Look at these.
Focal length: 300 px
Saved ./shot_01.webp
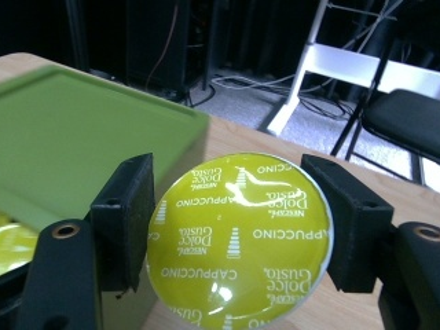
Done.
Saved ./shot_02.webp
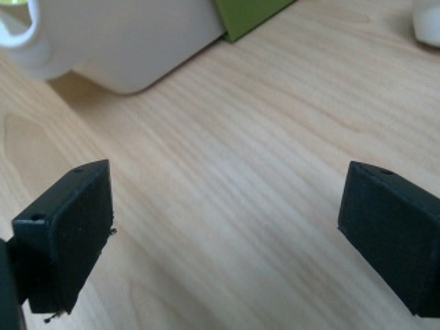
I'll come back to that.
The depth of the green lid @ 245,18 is 0.2 m.
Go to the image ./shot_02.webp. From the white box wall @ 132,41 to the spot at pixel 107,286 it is 0.1 m.
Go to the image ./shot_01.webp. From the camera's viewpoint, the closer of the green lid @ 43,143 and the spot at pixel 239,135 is the green lid @ 43,143.
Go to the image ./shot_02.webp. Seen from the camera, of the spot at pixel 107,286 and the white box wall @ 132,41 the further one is the white box wall @ 132,41.
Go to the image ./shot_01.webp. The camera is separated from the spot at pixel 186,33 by 1.4 m.
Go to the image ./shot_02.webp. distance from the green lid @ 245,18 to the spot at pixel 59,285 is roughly 0.2 m
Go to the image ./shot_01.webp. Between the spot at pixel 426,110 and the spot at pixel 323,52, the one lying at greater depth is the spot at pixel 323,52.
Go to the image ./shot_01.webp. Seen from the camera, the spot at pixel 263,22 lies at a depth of 2.0 m.
